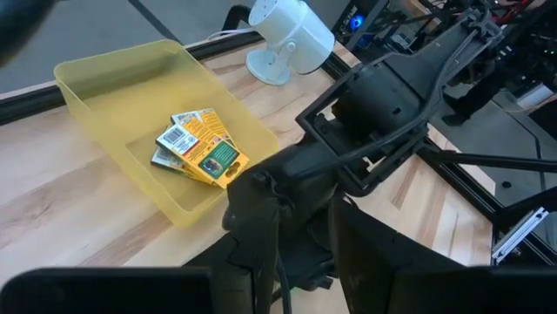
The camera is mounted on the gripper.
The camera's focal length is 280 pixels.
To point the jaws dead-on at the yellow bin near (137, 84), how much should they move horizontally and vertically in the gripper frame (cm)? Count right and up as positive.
(-24.2, 1.6)
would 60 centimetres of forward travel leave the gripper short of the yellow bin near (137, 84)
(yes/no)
No.
